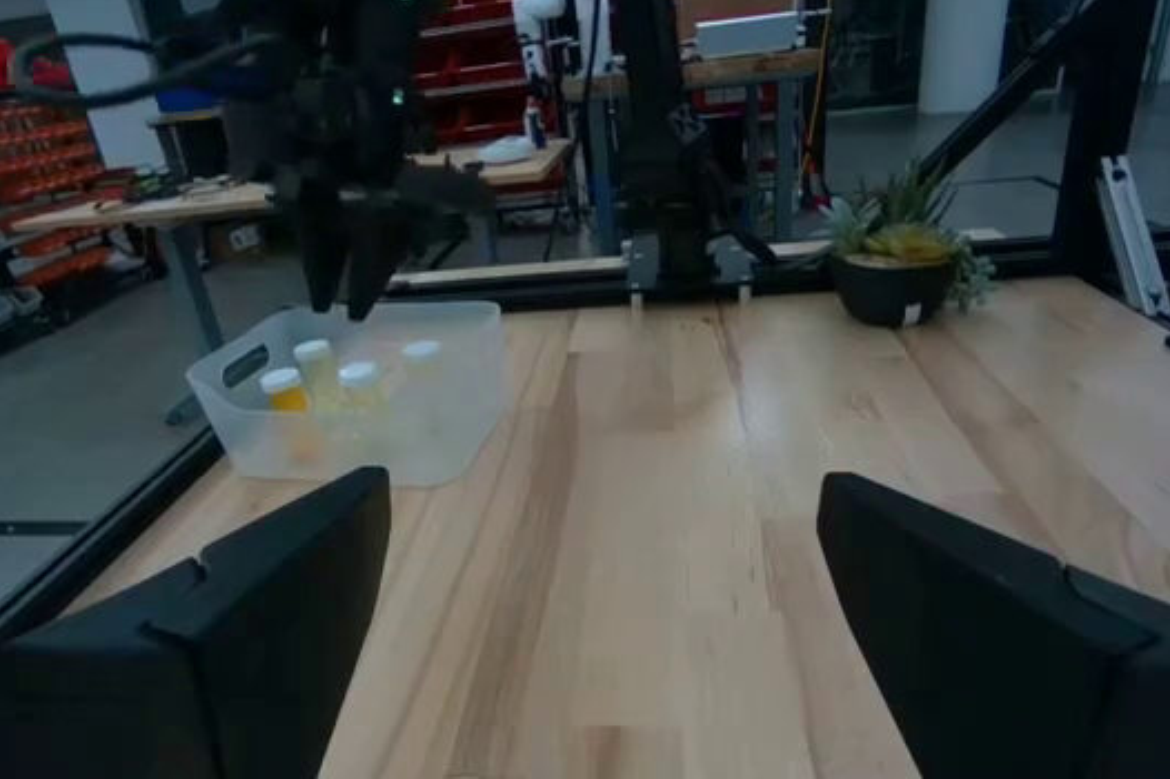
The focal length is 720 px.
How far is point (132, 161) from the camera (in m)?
4.408
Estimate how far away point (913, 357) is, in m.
0.561
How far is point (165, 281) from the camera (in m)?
4.634
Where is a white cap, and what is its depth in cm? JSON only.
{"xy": [279, 379], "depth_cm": 49.8}
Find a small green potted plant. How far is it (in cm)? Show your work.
Pixel: (908, 265)
Endpoints: (875, 190), (931, 314)
Size in the image = √((931 − 875)² + (314 − 190)²) = 136 px
Physical size ≈ 11.9 cm
Depth = focal length × physical size ÷ size in the image = 720 × 11.9 ÷ 136 = 63.0 cm
